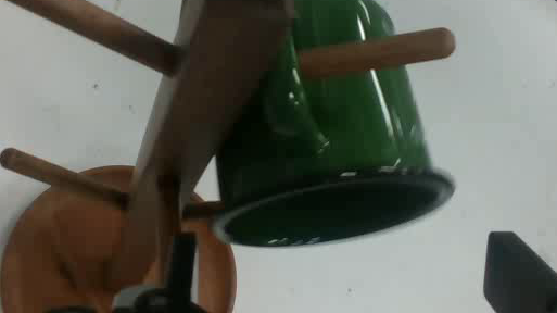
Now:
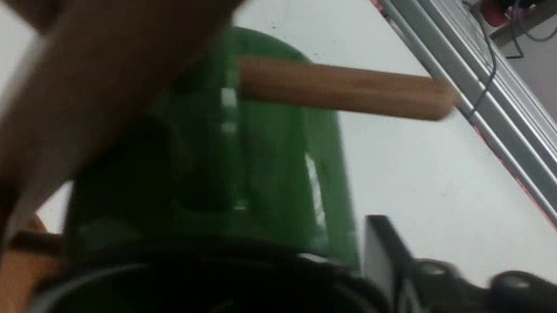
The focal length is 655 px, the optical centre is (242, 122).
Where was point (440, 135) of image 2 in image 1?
[537, 27]
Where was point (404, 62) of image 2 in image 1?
out of view
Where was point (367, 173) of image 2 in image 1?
[471, 83]
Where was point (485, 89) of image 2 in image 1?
out of view
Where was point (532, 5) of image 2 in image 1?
out of view
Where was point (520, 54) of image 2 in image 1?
out of view
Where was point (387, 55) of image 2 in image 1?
out of view
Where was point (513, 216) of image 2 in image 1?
out of view
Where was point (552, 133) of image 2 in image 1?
out of view
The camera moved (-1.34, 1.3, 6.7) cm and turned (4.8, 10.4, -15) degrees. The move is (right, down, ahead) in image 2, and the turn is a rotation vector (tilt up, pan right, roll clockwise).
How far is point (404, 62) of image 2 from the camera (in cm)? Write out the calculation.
In image 1: out of view, so can't triangulate
Depth by eye ≈ 65.2 cm
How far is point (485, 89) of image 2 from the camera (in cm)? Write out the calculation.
In image 1: out of view, so can't triangulate
Depth by eye ≈ 81.7 cm
